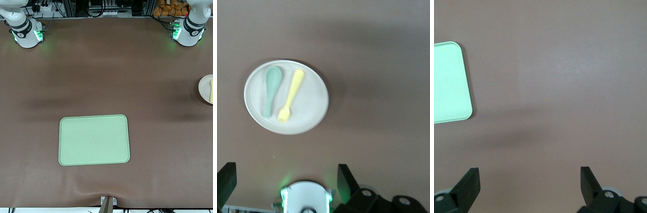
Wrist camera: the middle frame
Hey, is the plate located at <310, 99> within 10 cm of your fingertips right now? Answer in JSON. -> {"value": false}
